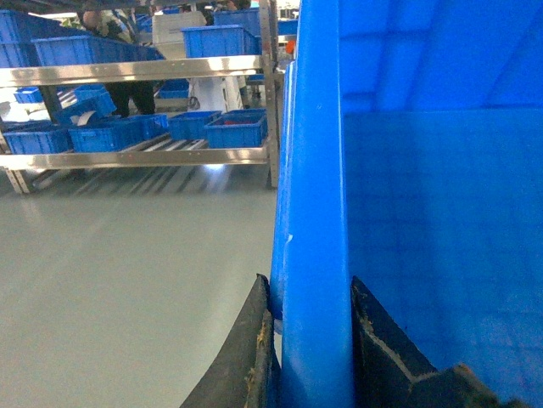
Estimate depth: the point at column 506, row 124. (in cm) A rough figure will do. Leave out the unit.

28

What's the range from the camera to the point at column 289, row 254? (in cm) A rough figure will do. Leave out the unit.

8

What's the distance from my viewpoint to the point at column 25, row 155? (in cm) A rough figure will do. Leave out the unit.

231

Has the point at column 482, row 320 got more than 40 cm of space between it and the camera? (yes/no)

No.

